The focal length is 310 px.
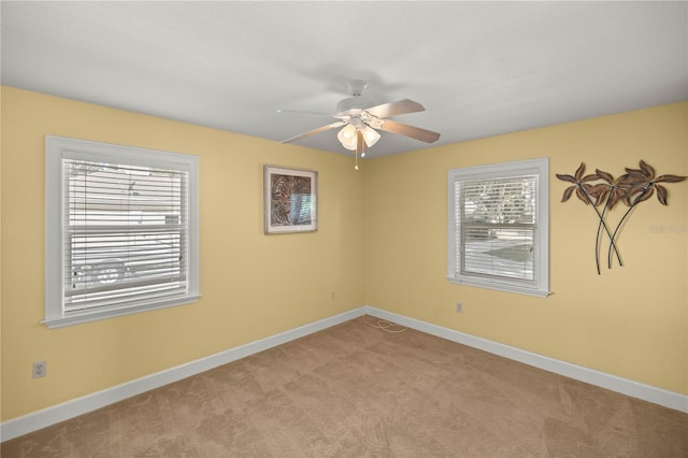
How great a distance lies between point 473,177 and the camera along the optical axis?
12.0ft

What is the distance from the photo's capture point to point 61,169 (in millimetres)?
2359

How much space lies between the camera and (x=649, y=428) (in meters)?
2.27

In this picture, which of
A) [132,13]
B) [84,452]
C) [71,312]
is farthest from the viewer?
[71,312]

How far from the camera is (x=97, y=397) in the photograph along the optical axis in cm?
251

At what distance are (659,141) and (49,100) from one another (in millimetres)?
4749

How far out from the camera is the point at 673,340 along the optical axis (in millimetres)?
2529

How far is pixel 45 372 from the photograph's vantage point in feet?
7.63

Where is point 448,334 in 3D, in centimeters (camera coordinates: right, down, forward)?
(130, 132, 389)

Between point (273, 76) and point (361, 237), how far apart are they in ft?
10.2

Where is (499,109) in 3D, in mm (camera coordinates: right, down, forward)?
(1310, -1011, 2641)

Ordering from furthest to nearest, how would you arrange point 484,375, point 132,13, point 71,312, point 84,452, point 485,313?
point 485,313
point 484,375
point 71,312
point 84,452
point 132,13

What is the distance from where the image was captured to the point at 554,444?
2.12 metres

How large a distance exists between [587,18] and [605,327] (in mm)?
2635

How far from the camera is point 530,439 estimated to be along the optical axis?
2170mm

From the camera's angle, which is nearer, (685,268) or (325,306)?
(685,268)

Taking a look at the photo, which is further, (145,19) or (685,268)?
(685,268)

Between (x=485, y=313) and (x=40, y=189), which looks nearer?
(x=40, y=189)

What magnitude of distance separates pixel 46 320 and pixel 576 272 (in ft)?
14.7

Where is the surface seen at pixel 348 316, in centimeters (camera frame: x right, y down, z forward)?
(7, 129, 459)

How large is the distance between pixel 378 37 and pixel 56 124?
2.45 metres

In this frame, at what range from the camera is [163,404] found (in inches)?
101

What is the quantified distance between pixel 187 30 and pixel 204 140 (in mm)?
1725
